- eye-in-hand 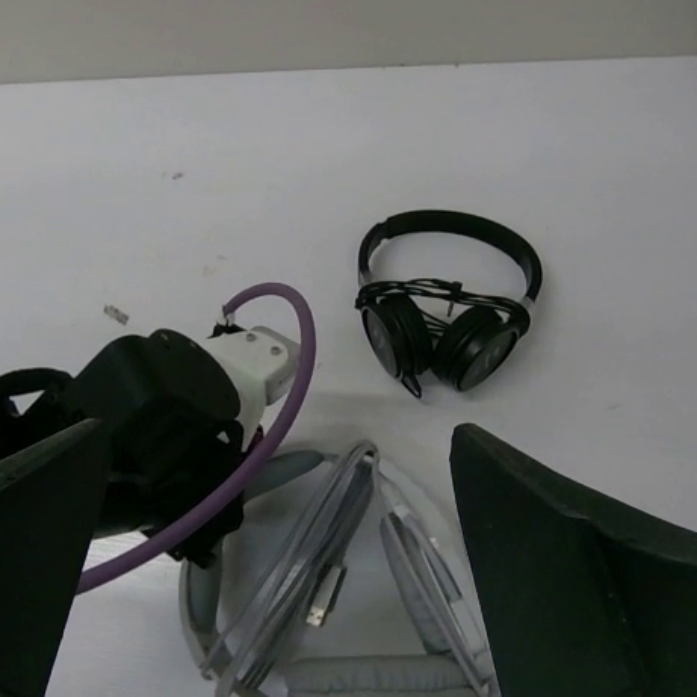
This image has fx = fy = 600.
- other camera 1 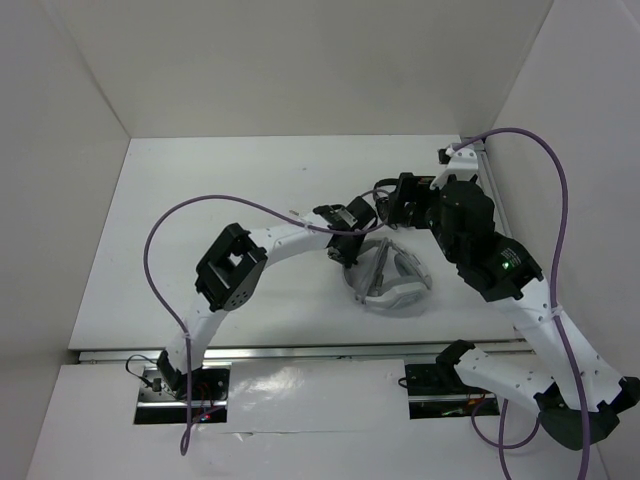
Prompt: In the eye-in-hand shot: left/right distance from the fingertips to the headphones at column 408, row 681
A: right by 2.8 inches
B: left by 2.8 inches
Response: A

